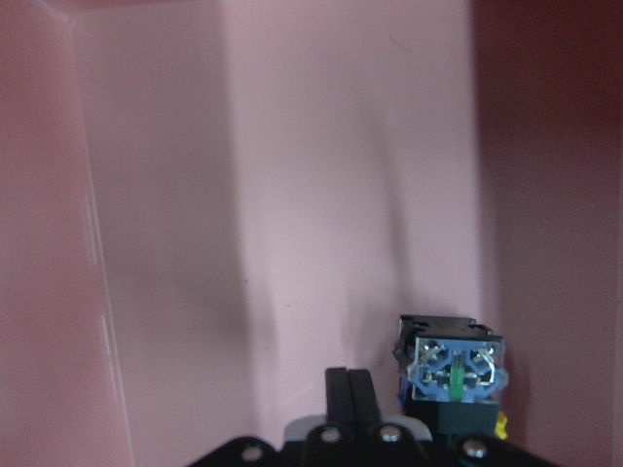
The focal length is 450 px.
The camera sees the spot at (409,186) at a depth of 18 centimetres.
The z-distance from the camera to the spot at (456,223) is 19 centimetres.
The z-distance from the camera to the spot at (245,122) is 18 centimetres.
